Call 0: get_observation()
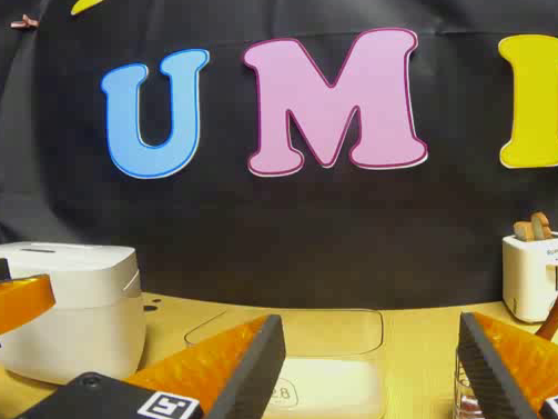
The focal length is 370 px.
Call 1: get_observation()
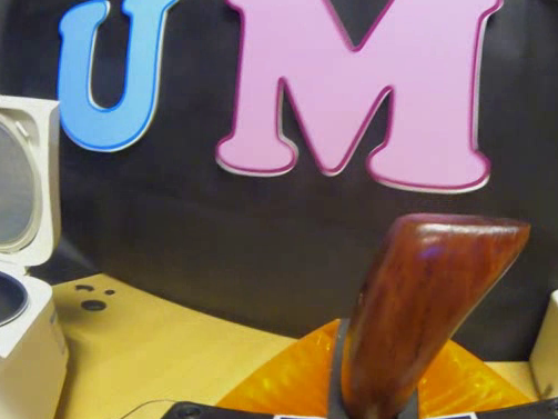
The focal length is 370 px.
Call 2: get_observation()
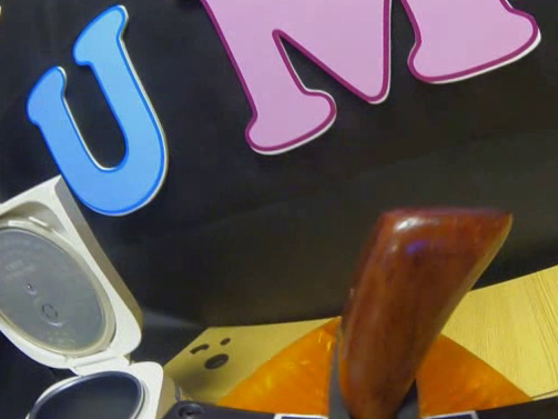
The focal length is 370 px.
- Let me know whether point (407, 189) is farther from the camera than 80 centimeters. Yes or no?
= No
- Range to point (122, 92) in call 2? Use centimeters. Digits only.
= 44.7
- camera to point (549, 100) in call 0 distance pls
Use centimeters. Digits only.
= 51.1
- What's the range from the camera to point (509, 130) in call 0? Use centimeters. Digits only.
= 56.1
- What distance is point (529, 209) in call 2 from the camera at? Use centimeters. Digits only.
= 38.7
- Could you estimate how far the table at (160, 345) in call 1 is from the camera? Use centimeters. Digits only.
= 56.4
